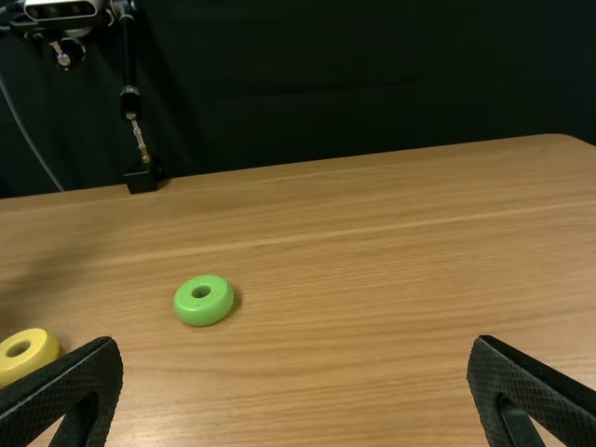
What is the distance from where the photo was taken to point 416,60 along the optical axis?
63.4 centimetres

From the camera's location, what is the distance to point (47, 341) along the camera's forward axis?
0.295 m

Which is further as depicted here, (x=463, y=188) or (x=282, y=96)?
(x=282, y=96)

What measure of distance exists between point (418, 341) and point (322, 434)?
0.103 meters

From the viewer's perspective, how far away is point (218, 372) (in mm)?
274

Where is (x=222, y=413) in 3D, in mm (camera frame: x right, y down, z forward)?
(-48, 129, 245)

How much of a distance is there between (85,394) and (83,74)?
711mm

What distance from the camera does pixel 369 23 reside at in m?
0.607

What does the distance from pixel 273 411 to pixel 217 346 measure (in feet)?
0.250

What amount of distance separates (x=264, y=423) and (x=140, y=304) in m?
0.182

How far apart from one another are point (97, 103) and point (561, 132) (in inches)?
34.72

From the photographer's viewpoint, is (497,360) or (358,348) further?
(358,348)

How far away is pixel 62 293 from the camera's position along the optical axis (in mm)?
379

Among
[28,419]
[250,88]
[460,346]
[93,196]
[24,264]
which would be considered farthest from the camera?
[250,88]

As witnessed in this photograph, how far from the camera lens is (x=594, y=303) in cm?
29.0

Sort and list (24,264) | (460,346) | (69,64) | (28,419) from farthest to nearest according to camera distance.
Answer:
1. (69,64)
2. (24,264)
3. (460,346)
4. (28,419)

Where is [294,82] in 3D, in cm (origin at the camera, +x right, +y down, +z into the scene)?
(0.5, -26.1, 65.7)

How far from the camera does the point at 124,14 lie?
0.596 metres

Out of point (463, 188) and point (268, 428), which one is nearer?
point (268, 428)

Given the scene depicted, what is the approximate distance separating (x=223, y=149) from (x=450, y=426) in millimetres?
619

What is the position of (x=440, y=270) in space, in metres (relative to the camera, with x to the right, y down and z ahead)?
(0.142, 0.043, 0.344)

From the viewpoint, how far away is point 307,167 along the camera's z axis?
0.596 meters

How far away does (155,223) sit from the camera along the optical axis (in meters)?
0.493
